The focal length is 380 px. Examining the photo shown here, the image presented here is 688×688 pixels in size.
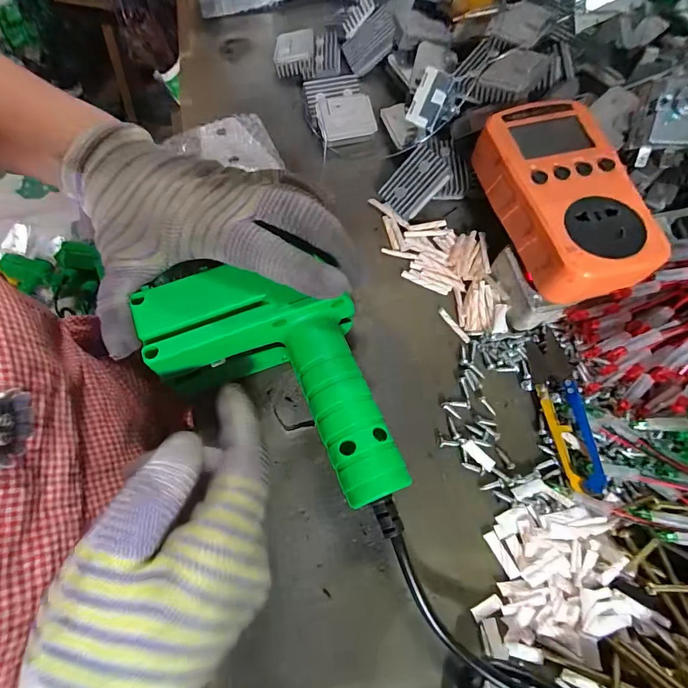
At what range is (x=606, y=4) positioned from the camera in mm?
278

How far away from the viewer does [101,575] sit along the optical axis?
115 mm

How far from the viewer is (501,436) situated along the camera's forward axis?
0.802ft

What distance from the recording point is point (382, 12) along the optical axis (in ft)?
1.122

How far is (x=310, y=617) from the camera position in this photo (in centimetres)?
20.0

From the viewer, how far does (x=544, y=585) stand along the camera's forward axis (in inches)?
8.21

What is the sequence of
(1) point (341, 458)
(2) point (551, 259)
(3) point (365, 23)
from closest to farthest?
(1) point (341, 458)
(2) point (551, 259)
(3) point (365, 23)

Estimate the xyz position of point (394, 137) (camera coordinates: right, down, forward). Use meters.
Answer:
(0.039, -0.167, 0.324)

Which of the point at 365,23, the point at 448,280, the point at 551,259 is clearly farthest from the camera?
the point at 365,23

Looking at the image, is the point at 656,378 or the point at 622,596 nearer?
the point at 622,596

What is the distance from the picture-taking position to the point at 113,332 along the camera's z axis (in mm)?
189

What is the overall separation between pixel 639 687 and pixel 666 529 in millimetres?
79

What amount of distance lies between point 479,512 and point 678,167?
0.920ft

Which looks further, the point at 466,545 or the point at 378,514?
the point at 466,545

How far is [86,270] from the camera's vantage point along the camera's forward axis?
95.0cm

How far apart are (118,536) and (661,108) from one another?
14.04 inches

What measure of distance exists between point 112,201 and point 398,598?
273 mm

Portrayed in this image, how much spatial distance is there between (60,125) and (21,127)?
2.0 cm

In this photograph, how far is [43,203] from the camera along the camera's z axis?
1189 millimetres

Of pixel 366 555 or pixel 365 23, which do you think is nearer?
pixel 366 555

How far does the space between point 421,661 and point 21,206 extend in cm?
158.7

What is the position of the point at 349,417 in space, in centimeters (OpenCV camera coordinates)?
(0.2, 3.7, 18.4)

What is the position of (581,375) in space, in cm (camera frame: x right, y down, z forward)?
(14.6, 2.1, 24.5)
